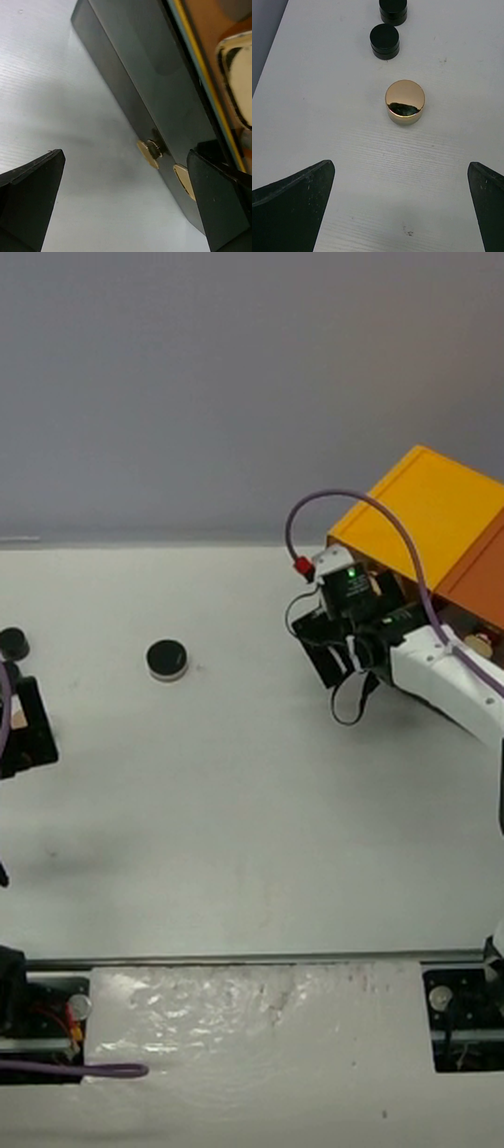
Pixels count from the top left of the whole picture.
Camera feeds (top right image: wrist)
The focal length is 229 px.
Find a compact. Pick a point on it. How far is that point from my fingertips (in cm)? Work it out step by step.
Where the fingertips would meet: pixel (400, 166), depth: about 14.9 cm
Compact: pixel (404, 102), depth: about 30.9 cm
Ahead = object depth - fingertip depth = 30.9 - 14.9 = 16.0 cm
Right of the fingertips: about 0.0 cm
Down from the fingertips: about -6.8 cm
Straight-line distance = sqrt(ahead^2 + right^2 + down^2) = sqrt(16.0^2 + 0.0^2 + (-6.8)^2) = 17.4 cm
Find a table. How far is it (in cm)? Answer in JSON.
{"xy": [458, 142], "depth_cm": 34.6}
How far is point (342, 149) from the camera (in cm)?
34.0
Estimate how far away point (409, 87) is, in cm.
31.3
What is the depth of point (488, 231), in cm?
11.4
